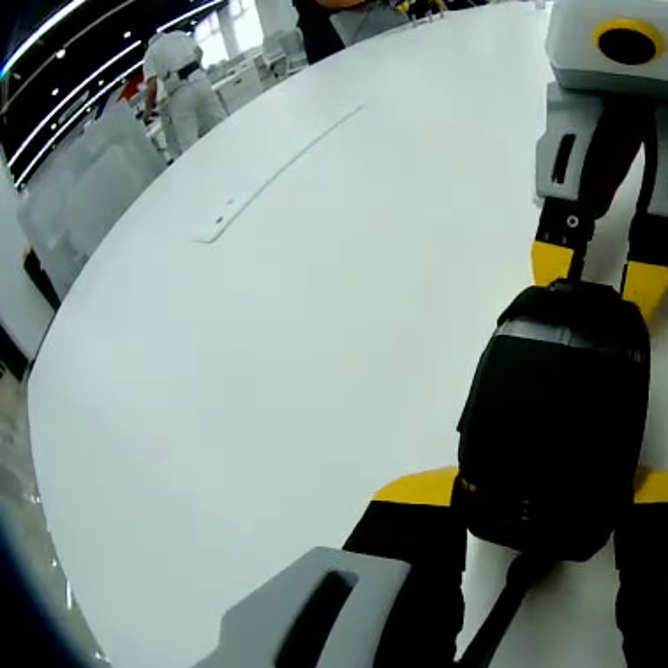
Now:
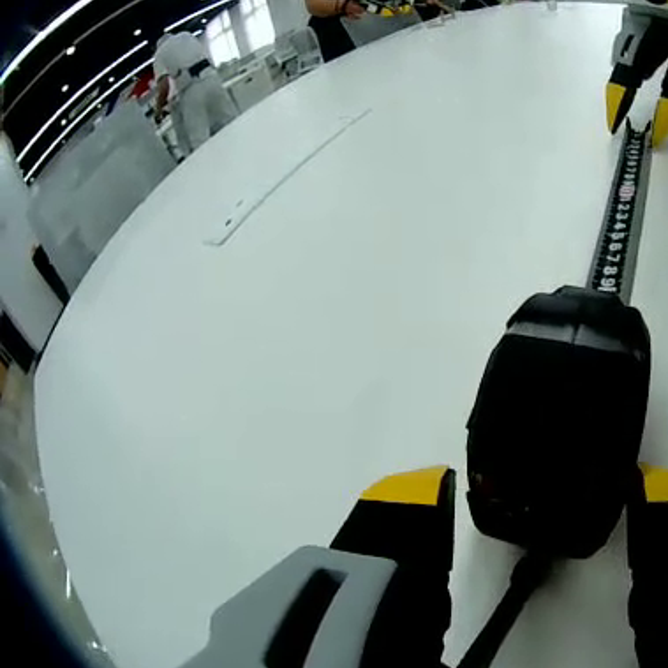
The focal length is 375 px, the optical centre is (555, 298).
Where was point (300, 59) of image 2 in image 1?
[288, 60]
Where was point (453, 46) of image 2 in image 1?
[442, 46]
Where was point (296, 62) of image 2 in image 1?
[285, 63]
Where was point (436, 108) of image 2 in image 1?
[424, 107]
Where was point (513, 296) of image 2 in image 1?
[503, 294]
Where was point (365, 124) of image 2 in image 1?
[354, 124]
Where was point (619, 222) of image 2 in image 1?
moved
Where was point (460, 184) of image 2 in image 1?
[449, 182]
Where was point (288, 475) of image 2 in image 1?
[280, 477]
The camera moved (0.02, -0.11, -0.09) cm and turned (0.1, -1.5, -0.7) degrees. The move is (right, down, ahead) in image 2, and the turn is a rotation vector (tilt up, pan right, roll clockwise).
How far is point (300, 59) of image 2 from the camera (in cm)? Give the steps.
Match in image 1: (288, 60)
Lens distortion: too large to triangulate
Depth by eye ≈ 264.0 cm
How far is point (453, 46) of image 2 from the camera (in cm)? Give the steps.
Match in image 1: (442, 46)
Lens distortion: too large to triangulate
Depth by eye ≈ 69.8 cm
